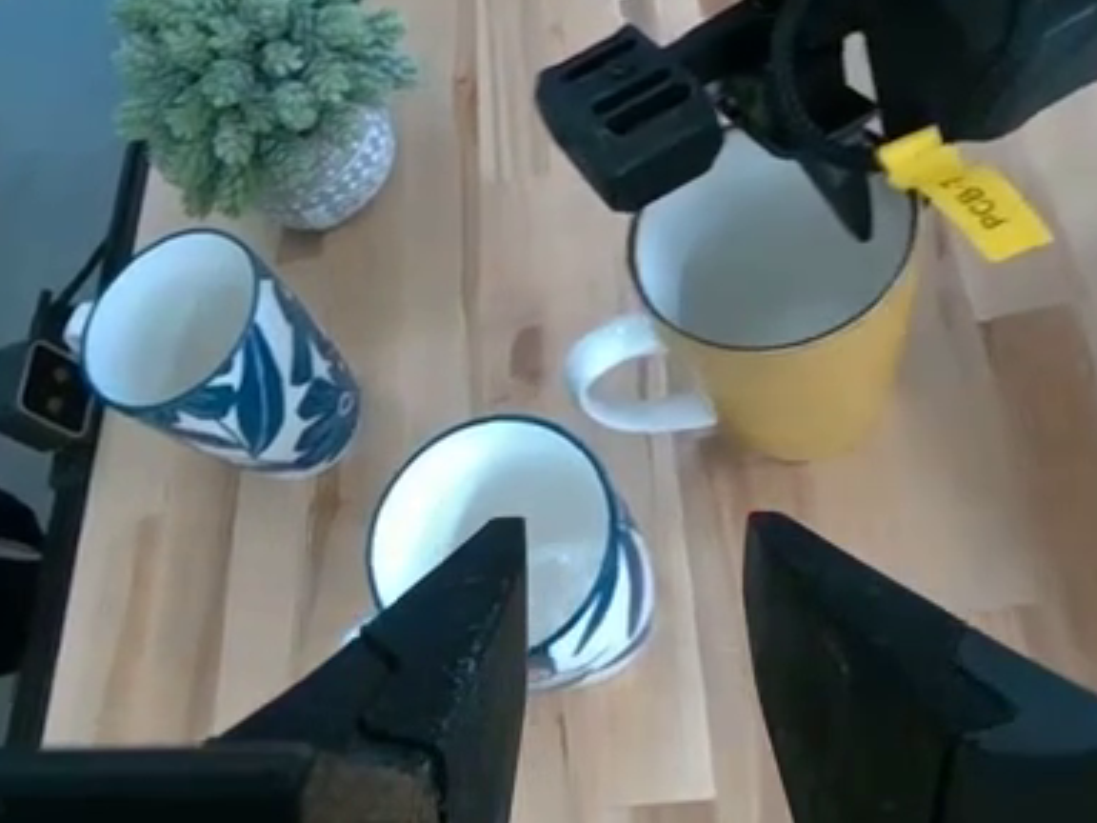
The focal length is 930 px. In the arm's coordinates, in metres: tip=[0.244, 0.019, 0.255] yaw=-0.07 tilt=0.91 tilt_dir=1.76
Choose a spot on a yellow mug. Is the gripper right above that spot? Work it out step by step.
Yellow mug: at (778, 307)
Where the gripper would land: (810, 793)
Gap right in the picture ≈ 0.015 m, ignoring height (the point only appears left of the landing spot because of the viewpoint)
Gap up in the picture ≈ 0.144 m
Picture right, in the arm's axes = (cos(yaw), sin(yaw)) = (cos(-0.07), sin(-0.07)) = (0.998, -0.070)
Picture up, in the arm's axes = (-sin(yaw), cos(yaw)) = (0.070, 0.998)
Move = gap right × picture right + gap up × picture up = 0.015 × (0.998, -0.070) + 0.144 × (0.070, 0.998) = (0.025, 0.143) m
Target = tip + move = (0.244, 0.019) + (0.025, 0.143) = (0.269, 0.162) m
Length of the move = √(0.025² + 0.143²) = 0.145 m
Lined up (within 0.02 m)? 0.145 ≥ 0.02, so no
